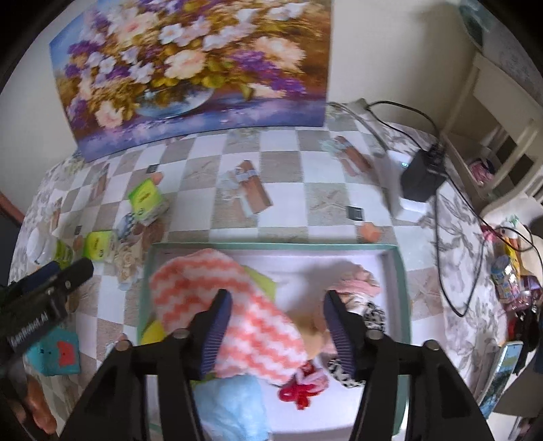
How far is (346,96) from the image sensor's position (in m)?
0.360

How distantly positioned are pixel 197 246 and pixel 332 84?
0.410m

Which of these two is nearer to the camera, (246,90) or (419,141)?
(246,90)

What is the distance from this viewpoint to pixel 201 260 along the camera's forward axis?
0.166 metres

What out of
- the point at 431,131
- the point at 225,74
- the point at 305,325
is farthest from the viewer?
the point at 431,131

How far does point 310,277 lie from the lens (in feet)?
0.747

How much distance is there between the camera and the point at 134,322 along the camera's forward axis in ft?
0.686

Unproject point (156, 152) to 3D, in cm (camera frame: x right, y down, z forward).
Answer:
(-22.9, -16.7, 32.9)

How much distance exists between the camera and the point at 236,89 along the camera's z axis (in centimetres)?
28.3

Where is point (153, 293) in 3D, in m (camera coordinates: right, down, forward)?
(-0.107, 0.049, 0.158)

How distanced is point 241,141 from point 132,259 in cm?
25.5

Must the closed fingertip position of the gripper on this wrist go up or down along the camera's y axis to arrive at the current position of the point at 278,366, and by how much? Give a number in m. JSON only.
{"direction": "down", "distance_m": 0.078}

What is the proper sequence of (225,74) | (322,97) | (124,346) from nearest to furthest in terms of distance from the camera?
(124,346) → (225,74) → (322,97)

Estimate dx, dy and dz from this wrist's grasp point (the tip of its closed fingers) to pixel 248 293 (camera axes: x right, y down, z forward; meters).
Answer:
(-0.023, 0.008, 0.034)

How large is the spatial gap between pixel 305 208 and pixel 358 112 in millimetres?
281

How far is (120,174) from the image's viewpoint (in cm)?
31.5

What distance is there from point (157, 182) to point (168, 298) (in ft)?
0.739

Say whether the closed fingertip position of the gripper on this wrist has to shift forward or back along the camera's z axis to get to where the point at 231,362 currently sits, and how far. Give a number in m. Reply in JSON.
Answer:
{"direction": "forward", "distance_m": 0.023}

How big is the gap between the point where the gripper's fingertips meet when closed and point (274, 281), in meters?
0.098

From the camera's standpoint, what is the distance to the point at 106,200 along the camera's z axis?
291 millimetres

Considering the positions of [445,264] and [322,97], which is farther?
[322,97]

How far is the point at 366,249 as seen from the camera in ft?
0.730

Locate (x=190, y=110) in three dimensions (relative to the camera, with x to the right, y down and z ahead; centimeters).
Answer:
(-15.4, -23.6, 30.5)

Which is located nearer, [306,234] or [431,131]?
[306,234]

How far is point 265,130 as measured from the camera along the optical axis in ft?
1.104

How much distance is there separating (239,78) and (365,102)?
26.8 cm

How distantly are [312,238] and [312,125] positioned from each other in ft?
0.753
